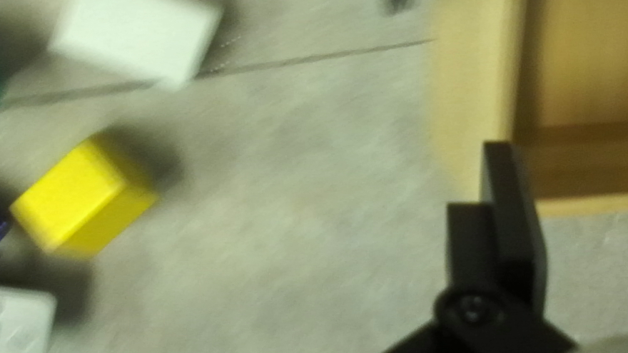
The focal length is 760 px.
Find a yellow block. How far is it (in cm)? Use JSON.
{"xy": [93, 195], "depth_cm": 31.9}
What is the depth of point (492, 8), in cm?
22.5
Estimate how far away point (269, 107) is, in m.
0.365
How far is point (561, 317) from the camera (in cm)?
48.1
